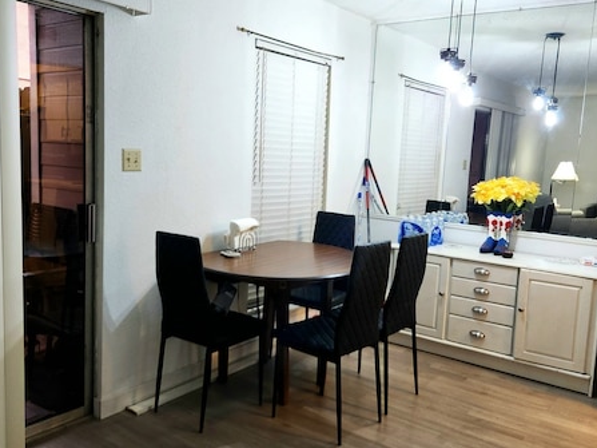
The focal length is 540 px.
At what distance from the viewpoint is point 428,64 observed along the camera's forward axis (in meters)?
4.45

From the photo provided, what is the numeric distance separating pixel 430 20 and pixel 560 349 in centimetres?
261

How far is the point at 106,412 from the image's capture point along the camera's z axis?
283 cm

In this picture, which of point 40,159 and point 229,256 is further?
point 229,256

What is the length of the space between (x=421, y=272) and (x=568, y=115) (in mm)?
1624

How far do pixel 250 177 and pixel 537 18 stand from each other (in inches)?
89.7

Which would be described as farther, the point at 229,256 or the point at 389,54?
the point at 389,54

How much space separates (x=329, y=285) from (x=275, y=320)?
482mm

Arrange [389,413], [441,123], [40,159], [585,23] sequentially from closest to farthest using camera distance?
[40,159] < [389,413] < [585,23] < [441,123]

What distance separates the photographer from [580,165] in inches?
144

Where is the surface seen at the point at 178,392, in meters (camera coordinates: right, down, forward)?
(-0.68, 0.95, 3.10)

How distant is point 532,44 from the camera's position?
385cm

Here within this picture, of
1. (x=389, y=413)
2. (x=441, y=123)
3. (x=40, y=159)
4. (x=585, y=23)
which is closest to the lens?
(x=40, y=159)

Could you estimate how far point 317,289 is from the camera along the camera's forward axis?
3.62 meters

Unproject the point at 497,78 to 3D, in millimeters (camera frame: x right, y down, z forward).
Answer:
(1508, -1104, 4096)

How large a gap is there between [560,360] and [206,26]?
9.55 ft

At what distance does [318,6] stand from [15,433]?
3.20 m

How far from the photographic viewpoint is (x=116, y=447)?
2.56 metres

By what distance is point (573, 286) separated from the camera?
128 inches

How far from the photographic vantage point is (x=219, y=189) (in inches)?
130

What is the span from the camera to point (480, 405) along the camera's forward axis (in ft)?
10.3

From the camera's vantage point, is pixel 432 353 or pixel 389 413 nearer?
pixel 389 413

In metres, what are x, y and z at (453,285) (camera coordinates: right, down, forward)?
(1.06, 0.42, 3.72)
